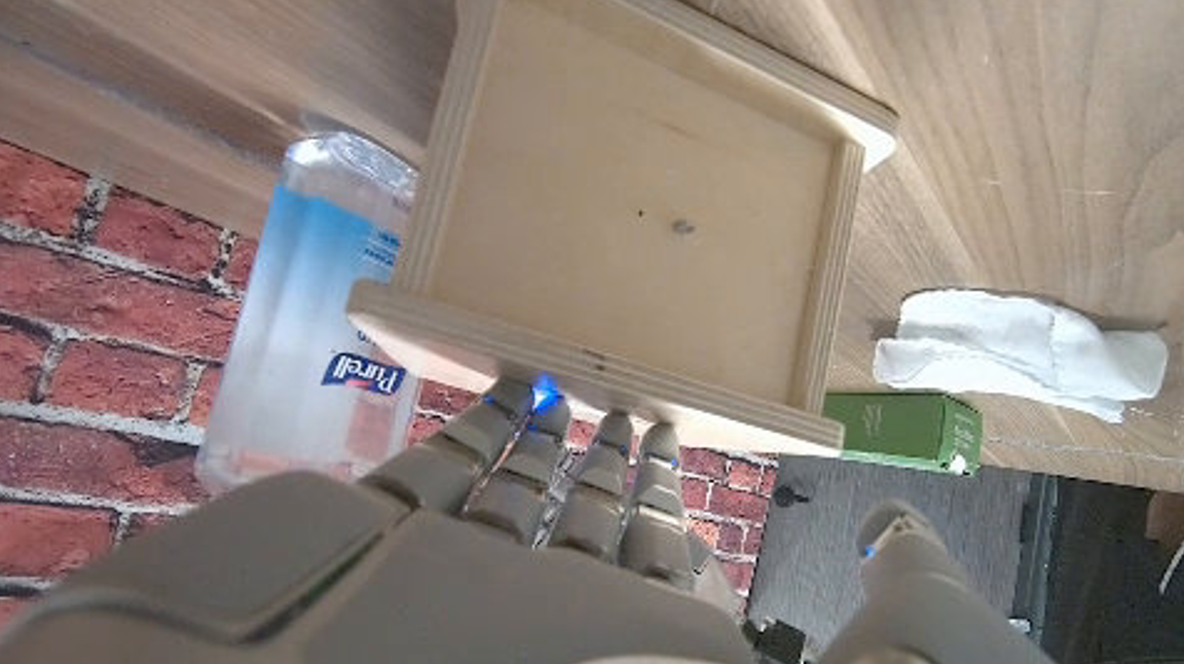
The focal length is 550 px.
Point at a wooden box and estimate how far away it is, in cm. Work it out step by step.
Pixel: (623, 257)
Edge pixels: (427, 145), (847, 252)
Span in the image = √((847 − 427)² + (252 − 145)²) = 433 px
Actual span ≈ 12.2 cm
Distance from the camera = focal length × actual span ÷ span in the image = 550 × 12.2 ÷ 433 = 15.5 cm
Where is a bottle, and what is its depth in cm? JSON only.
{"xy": [312, 409], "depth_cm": 27.8}
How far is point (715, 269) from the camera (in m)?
0.160
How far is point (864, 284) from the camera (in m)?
0.325
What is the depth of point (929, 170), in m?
0.211
